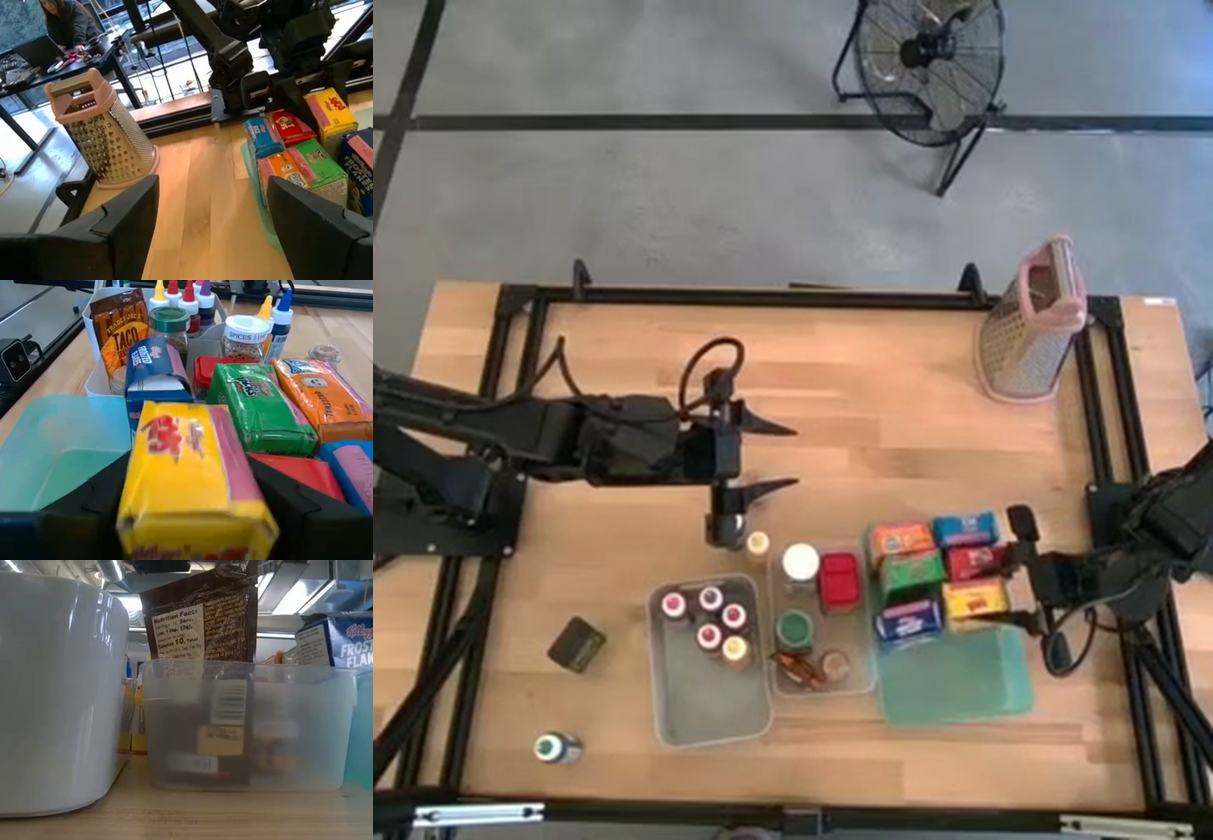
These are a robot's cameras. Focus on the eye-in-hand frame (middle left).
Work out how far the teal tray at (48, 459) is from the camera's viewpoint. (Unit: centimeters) Its depth is about 23.5 cm.
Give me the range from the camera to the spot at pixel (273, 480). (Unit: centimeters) It's 7.9 cm away.
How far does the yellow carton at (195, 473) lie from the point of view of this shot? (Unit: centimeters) 7.0 cm, roughly.
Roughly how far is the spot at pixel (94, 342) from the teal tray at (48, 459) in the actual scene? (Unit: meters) I get 0.177 m.
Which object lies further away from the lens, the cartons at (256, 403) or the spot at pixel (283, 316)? I think the spot at pixel (283, 316).
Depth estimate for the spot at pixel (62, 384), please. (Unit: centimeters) The spot at pixel (62, 384) sits about 34.3 cm away.
